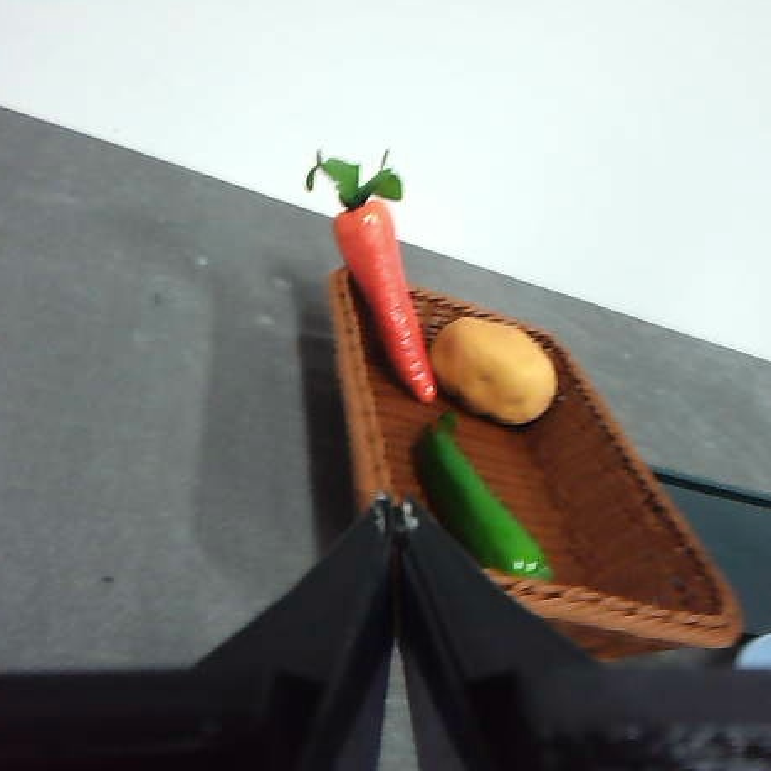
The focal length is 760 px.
1. What's the distance from the claw tips to the brown woven wicker basket at pixel x=639, y=587?
(A) 7 inches
(B) 12 inches
(C) 4 inches
(B)
2. How far ahead of the fingertips is the pepper at pixel x=471, y=511, measured along the gripper's pointing direction?
(A) 9 inches
(B) 4 inches
(C) 6 inches
(A)
3. What's the forward offset of the carrot at pixel x=367, y=237 from the fingertips along the tool axis?
(A) 15 inches
(B) 32 inches
(A)
